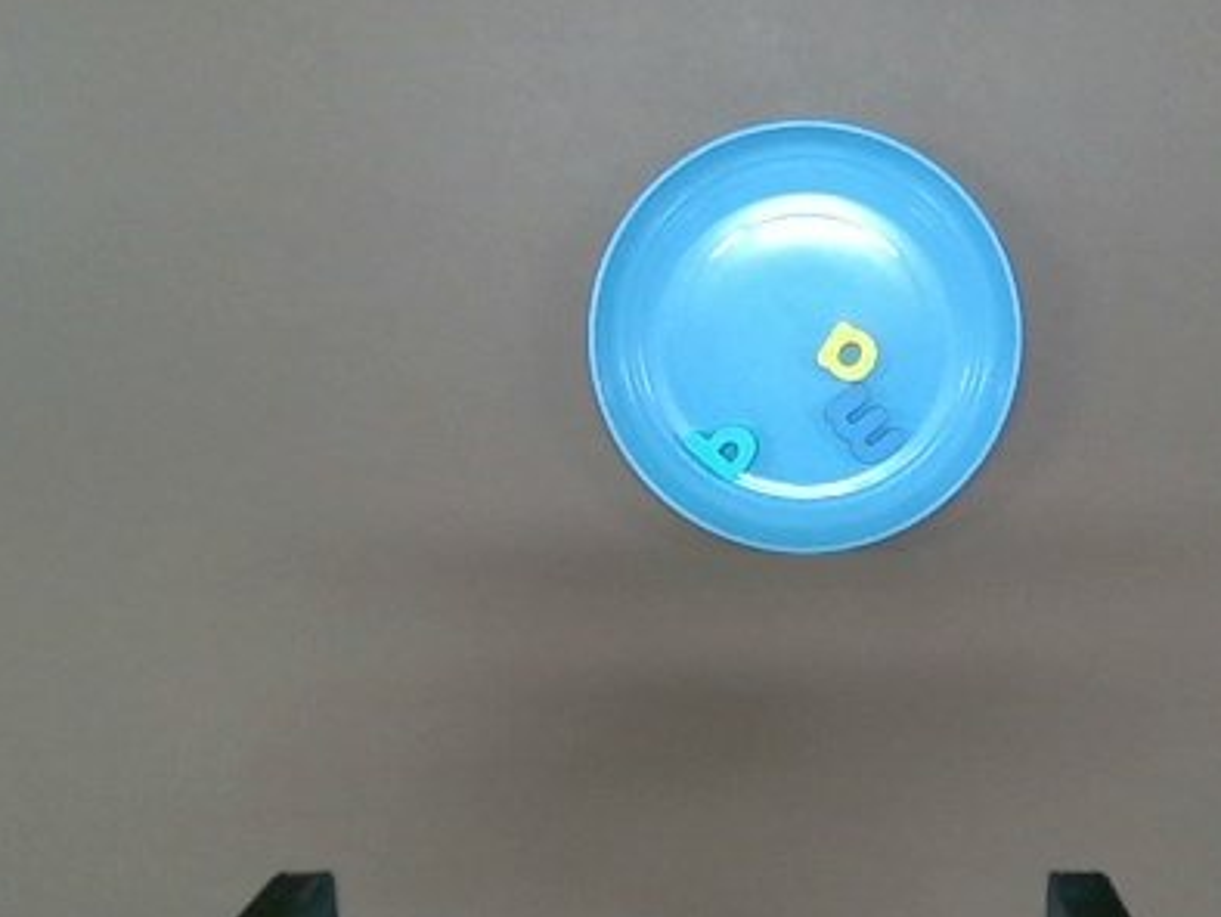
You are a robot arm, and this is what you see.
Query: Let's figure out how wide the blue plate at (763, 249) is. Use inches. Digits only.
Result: 7.9
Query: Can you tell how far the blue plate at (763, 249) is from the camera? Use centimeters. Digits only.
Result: 56.1
